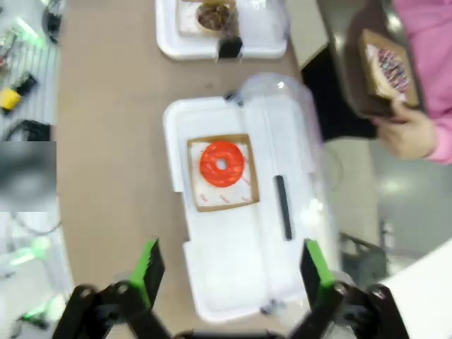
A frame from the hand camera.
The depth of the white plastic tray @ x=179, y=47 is 51 cm.
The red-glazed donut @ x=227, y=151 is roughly 9 cm across.
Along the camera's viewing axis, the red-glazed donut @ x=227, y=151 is 49 cm out.
